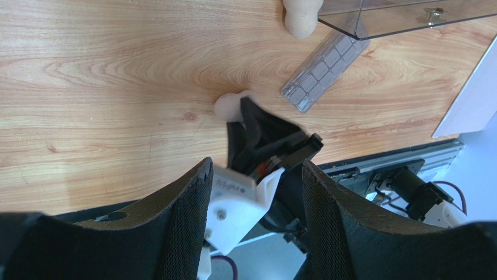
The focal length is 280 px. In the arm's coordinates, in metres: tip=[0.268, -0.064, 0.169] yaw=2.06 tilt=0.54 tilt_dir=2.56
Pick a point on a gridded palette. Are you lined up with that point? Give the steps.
Gridded palette: pixel (324, 72)
Where the gripper would land: (179, 60)
Error right in the image ~ 0.175 m
Error up in the image ~ -0.043 m
Image right, in the arm's axes = (cos(yaw), sin(yaw)) = (cos(2.06), sin(2.06)) = (-0.470, 0.883)
Image up, in the arm's axes = (-sin(yaw), cos(yaw)) = (-0.883, -0.470)
Move = error right * image right + error up * image up = 0.175 * (-0.470, 0.883) + (-0.043) * (-0.883, -0.470) = (-0.044, 0.175) m
New position = tip + move = (0.268, -0.064) + (-0.044, 0.175) = (0.224, 0.111) m
Length of the move = sqrt((-0.044)**2 + 0.175**2) = 0.180 m
Lined up (within 0.02 m)? 0.180 >= 0.02, so no
